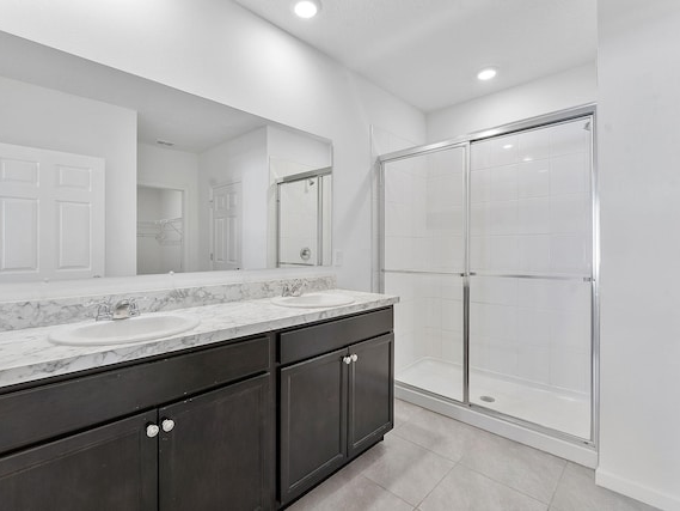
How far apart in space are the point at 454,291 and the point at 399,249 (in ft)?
2.28

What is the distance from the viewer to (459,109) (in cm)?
329

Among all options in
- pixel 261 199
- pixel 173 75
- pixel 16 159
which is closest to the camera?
pixel 16 159

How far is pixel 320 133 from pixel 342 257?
0.92 metres

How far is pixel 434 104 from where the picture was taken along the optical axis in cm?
331

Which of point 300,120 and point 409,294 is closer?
point 300,120

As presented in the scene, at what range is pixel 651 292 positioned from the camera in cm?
157

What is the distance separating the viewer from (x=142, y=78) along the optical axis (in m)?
1.54

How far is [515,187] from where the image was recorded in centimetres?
290

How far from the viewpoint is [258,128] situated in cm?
201

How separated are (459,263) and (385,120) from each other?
4.98 feet

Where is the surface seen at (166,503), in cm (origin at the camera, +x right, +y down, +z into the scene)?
(-56, 80, 108)

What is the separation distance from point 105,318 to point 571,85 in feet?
11.4

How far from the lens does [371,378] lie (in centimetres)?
187

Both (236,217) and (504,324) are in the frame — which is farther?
(504,324)

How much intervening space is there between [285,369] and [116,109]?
1373 mm

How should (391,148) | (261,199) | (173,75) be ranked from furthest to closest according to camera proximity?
(391,148) > (261,199) > (173,75)

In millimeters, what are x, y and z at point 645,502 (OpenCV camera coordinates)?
(1417, 1141, 1561)

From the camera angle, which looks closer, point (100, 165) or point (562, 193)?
point (100, 165)

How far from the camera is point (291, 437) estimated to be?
4.75 ft

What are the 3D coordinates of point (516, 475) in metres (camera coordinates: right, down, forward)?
(0.92, 1.15, 1.75)

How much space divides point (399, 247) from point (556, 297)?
1.33 m

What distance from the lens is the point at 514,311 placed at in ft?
9.70
